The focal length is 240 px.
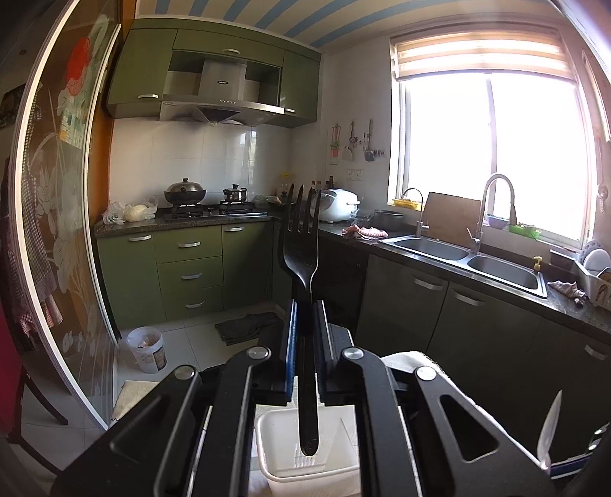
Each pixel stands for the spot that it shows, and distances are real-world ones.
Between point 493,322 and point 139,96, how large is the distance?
7.131 ft

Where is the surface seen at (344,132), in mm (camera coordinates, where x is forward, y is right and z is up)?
(1737, 337, 963)

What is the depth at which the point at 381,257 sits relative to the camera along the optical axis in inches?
38.39

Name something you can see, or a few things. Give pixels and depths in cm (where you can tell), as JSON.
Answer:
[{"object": "range hood", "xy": [222, 107], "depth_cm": 138.0}, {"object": "rice cooker", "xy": [338, 205], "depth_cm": 144.7}, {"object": "sunny window", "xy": [493, 153]}, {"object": "double sink", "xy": [470, 260], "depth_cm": 84.0}, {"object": "gas stove", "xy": [208, 210], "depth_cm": 163.6}]

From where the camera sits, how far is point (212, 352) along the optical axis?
1338 mm

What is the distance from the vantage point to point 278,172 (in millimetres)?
2232

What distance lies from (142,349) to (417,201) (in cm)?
190.9

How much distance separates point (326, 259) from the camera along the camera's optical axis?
1274 millimetres

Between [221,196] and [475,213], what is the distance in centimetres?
190.0

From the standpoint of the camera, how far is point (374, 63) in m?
1.359

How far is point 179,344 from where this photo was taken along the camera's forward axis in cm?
134.8

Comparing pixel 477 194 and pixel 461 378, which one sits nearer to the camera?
pixel 461 378

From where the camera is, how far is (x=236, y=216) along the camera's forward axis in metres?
1.547

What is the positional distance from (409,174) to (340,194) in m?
0.538

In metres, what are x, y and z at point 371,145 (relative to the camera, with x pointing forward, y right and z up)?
(1.564, 0.500, 0.772)

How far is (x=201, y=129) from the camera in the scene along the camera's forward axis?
1.681 metres

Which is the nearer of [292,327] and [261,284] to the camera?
[292,327]

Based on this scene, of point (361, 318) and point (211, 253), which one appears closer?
point (361, 318)
